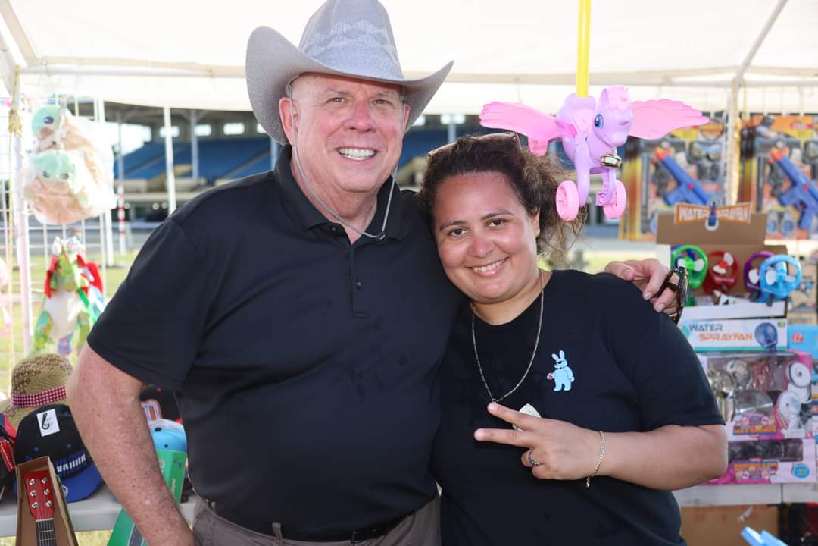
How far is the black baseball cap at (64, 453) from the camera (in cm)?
200.8
